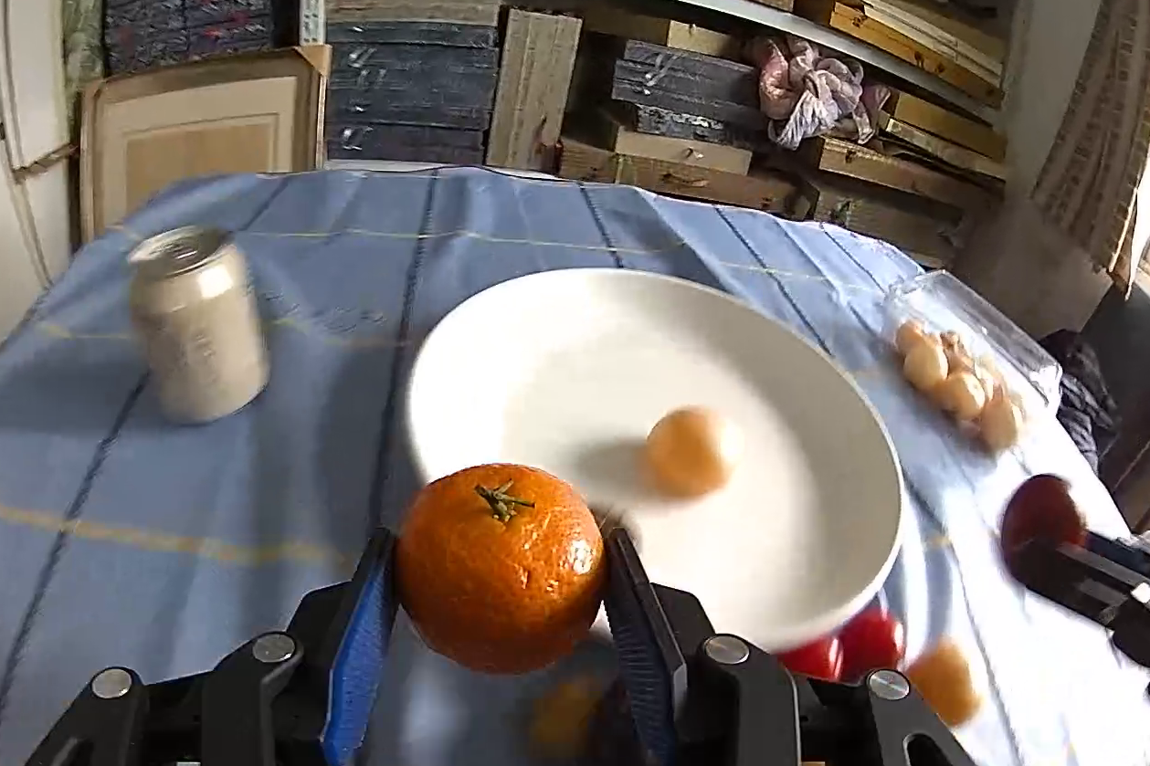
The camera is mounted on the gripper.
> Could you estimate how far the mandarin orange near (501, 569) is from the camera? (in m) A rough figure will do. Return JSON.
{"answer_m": 0.10}
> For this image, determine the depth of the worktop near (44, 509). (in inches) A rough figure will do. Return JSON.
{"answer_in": 8}
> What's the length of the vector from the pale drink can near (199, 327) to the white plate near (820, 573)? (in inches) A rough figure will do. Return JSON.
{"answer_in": 12}
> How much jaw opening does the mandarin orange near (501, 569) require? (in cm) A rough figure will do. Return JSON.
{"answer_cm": 4}
